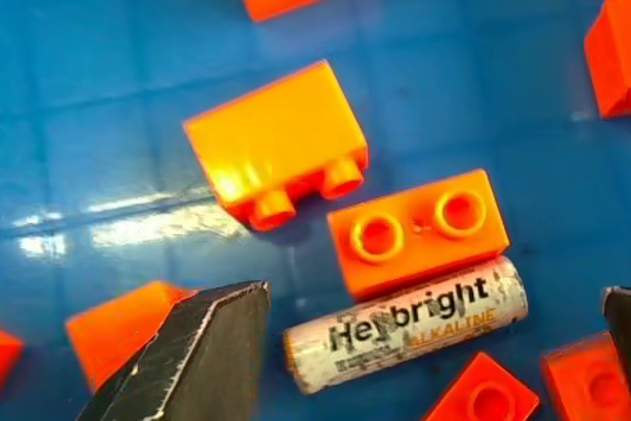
Could you tell me how long the battery is in the real world? No need to be exact.
~5 cm

Is the battery small enough across to fit a 3.3 cm opening?
yes

